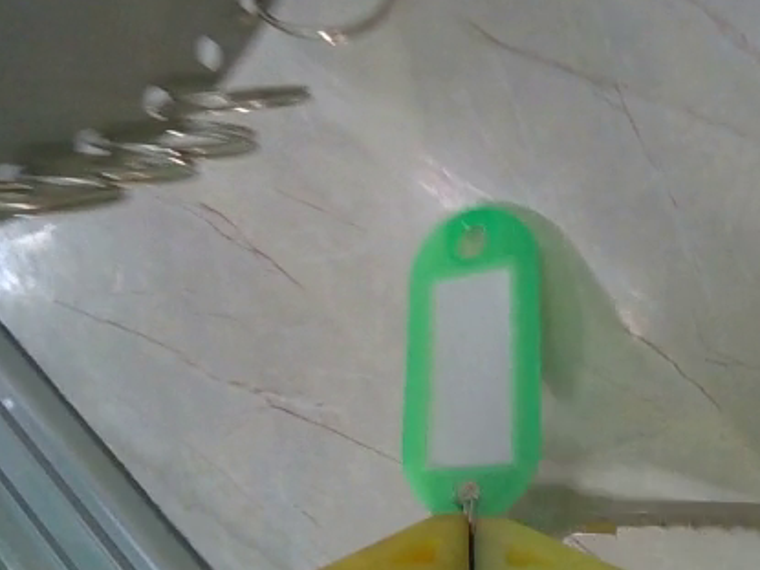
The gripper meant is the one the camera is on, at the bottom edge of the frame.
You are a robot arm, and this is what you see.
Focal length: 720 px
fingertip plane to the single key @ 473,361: 25 mm
